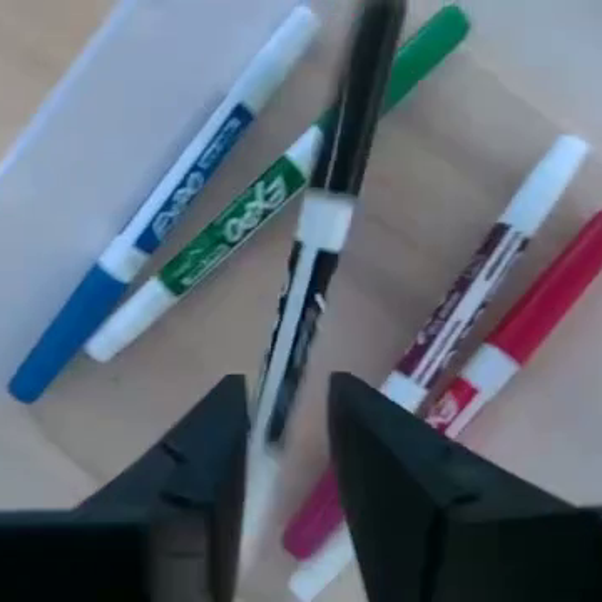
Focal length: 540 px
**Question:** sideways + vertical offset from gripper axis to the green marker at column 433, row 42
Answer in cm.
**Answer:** Right by 3.8 cm / up by 6.9 cm.

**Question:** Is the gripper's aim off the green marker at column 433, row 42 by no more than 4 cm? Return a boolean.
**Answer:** False

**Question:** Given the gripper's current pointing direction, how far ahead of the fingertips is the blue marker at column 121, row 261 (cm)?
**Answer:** About 4.6 cm.

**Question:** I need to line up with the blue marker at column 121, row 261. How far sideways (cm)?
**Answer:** Left by 4.4 cm.

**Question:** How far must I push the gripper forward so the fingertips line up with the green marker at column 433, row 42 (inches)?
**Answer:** About 2.2 in.

